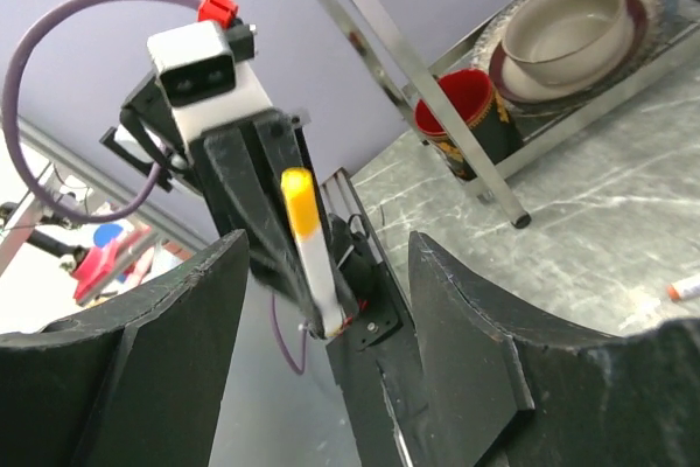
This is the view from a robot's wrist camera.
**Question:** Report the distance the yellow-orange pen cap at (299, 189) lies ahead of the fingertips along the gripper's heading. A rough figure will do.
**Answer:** About 4 cm

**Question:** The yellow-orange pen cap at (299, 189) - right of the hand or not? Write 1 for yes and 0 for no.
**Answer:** 0

